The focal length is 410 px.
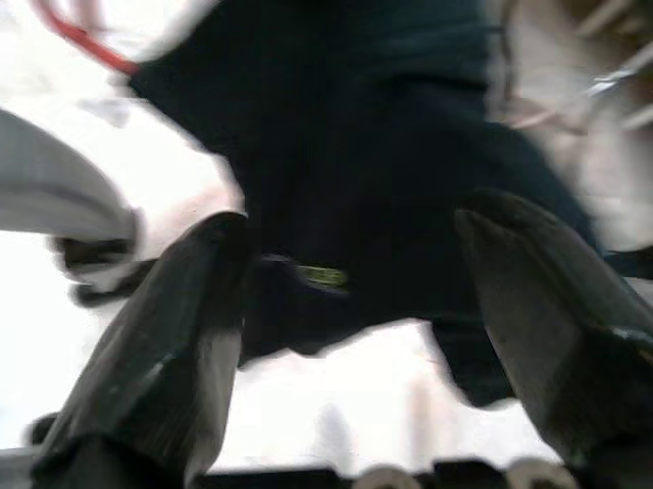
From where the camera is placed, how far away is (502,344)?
8.4 centimetres

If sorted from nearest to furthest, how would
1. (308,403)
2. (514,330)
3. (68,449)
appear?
(68,449) < (514,330) < (308,403)

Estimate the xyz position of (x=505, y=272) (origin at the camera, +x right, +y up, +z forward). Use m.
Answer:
(0.034, -0.006, 0.079)

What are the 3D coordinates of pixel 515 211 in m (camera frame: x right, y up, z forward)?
(0.036, 0.006, 0.080)

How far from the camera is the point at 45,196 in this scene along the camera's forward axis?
1.067 feet

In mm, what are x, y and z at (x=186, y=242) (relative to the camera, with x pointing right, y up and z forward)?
(-26, 0, 75)

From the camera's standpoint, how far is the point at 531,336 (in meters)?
0.07

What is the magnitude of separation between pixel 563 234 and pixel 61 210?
15.27 inches

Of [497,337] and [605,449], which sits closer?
[605,449]

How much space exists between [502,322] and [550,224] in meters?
0.02

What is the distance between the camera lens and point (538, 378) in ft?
0.24

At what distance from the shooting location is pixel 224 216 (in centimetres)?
8.8

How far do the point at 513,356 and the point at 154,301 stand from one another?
0.214ft

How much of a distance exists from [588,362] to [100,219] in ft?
1.44

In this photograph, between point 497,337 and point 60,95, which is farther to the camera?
point 60,95

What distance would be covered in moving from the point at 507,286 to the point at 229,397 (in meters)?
0.06

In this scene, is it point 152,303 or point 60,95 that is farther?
point 60,95

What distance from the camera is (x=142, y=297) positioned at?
0.208ft

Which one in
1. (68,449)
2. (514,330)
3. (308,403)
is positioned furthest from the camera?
(308,403)

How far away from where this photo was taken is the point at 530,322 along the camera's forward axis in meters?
0.07

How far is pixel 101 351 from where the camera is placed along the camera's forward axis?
0.198 ft

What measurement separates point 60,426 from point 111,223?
0.42 m

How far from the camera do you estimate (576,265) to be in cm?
6.6
